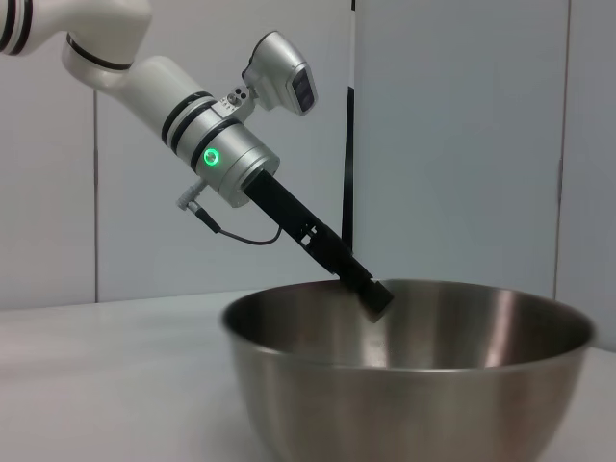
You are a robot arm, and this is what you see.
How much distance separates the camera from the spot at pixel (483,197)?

Roughly 0.764 meters

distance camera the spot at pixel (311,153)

Roughly 0.961 meters

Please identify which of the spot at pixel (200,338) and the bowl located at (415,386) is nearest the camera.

The bowl located at (415,386)

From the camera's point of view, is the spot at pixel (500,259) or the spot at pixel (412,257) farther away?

The spot at pixel (412,257)

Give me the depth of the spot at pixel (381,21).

Roughly 0.921 meters

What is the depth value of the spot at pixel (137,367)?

Roughly 0.530 meters

